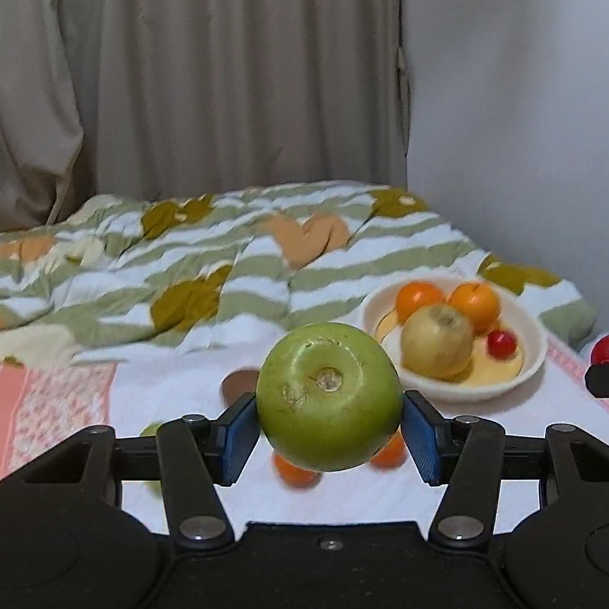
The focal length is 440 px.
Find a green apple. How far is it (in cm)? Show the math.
Pixel: (330, 395)
Endpoints: (320, 323), (338, 470)
Span in the image = √((338 − 320)² + (470 − 323)²) = 148 px
Real span ≈ 4.7 cm
Distance = focal length × real span ÷ span in the image = 440 × 4.7 ÷ 148 = 14.0 cm
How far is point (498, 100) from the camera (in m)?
1.018
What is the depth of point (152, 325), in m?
0.768
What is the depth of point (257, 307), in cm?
76.3
